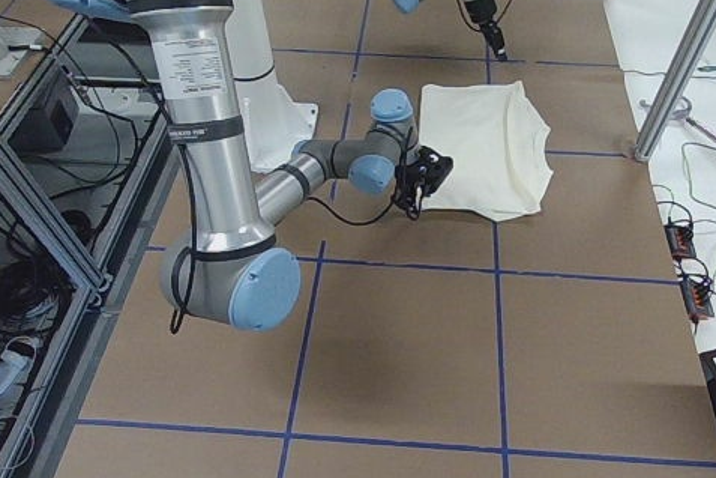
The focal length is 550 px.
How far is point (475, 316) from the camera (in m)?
1.17
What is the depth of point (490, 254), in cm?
126.8
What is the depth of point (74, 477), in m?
0.98
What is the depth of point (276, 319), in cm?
76.1
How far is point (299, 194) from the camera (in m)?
1.00
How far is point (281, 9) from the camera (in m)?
1.86
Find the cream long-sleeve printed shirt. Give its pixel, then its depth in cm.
(496, 139), 147.4 cm
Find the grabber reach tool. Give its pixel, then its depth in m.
(685, 107), 1.729 m
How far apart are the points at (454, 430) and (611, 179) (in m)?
0.79
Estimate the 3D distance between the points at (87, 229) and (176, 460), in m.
1.58
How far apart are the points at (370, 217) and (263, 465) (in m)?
0.62
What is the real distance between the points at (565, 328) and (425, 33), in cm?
111.8
